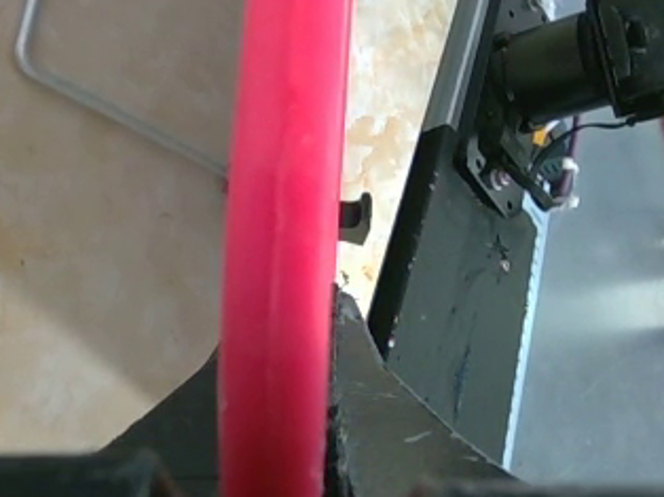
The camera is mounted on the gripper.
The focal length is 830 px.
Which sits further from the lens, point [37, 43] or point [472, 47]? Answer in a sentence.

My answer is point [472, 47].

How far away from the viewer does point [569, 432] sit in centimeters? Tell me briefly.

Depth: 55.7 cm.

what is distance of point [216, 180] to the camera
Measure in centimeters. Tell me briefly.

About 33.3 cm from the camera.

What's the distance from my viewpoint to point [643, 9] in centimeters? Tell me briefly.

47.6 cm or so.

